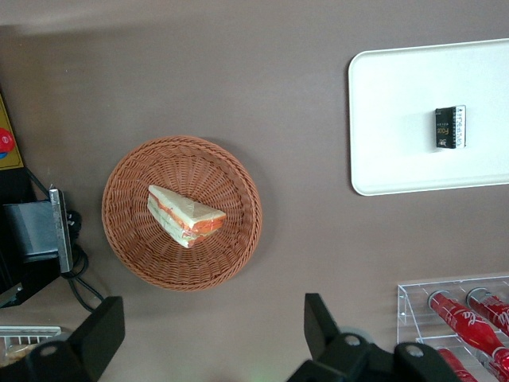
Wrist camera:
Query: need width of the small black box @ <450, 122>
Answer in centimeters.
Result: 4.9
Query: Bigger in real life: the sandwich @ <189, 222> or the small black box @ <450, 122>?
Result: sandwich
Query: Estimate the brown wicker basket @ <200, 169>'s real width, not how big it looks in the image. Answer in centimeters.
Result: 29.0
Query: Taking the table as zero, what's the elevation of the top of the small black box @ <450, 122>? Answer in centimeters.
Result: 5.7
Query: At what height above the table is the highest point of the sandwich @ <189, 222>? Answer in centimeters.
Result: 13.1
